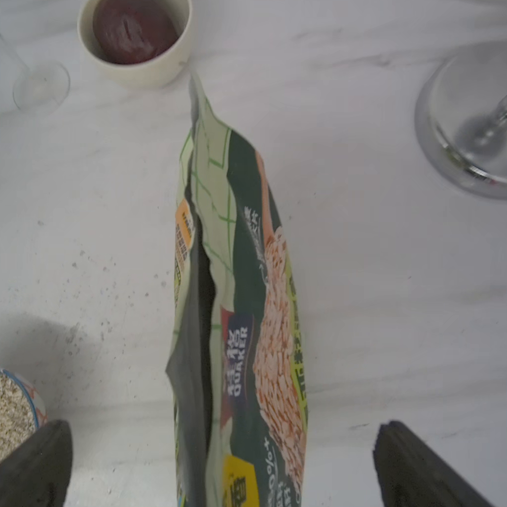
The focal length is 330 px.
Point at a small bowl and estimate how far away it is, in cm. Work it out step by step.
Position in the image: (144, 75)
Edges: (77, 27), (192, 27)
Apparent span = 192 - 77 = 115 px
Actual span: about 11.3 cm
Depth = focal length * actual span / apparent span = 330 * 11.3 / 115 = 32.4 cm
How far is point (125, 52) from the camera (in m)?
0.319
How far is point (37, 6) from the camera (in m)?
0.420
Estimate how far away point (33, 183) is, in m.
0.359
